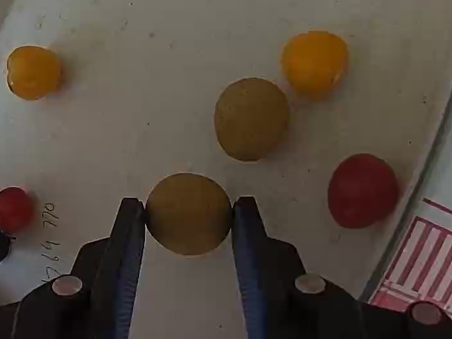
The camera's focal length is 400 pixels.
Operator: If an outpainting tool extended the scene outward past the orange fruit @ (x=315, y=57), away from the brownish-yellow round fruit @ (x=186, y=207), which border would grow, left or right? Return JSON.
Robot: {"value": "right"}
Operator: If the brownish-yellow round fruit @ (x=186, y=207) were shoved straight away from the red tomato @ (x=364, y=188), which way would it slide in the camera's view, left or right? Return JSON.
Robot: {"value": "left"}
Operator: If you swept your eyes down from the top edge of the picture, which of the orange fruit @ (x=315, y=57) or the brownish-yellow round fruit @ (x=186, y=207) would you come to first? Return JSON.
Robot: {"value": "the orange fruit"}
